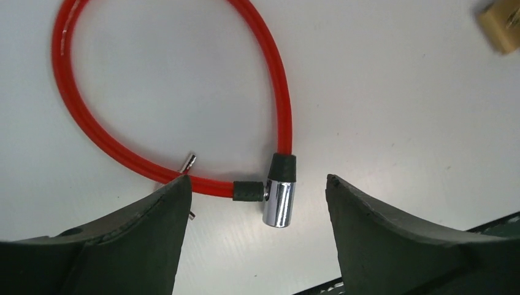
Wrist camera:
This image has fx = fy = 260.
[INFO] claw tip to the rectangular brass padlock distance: 26.1 centimeters
